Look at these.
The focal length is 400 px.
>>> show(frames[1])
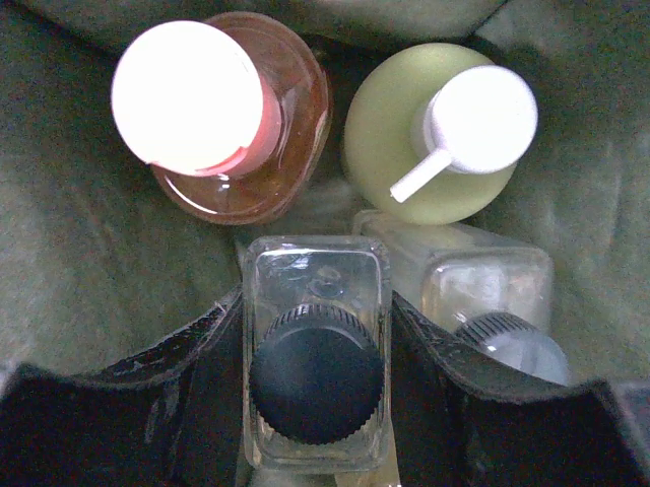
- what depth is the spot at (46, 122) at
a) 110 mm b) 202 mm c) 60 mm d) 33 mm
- a
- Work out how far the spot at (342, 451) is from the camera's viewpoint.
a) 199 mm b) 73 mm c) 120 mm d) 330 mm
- c
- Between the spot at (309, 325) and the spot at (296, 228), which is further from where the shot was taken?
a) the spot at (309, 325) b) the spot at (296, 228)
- b
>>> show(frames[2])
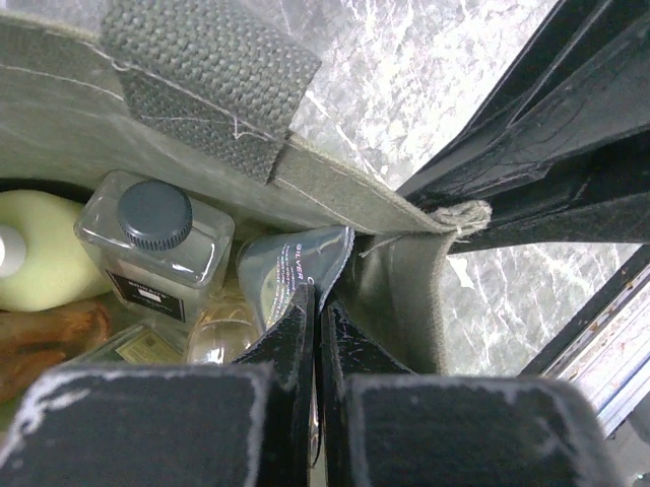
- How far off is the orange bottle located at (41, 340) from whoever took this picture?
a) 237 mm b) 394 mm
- a
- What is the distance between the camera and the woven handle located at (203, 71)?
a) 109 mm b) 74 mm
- b
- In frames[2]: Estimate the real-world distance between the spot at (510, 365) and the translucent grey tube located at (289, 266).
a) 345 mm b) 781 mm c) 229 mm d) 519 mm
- a
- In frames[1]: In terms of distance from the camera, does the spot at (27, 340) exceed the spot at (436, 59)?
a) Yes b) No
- b
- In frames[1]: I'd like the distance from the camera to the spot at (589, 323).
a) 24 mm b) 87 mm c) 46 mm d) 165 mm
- d
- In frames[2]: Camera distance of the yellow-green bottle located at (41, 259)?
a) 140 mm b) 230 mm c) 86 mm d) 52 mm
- b
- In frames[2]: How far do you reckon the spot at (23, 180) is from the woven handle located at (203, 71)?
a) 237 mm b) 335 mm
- a
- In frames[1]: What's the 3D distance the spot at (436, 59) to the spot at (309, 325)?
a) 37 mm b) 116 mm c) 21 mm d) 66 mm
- b
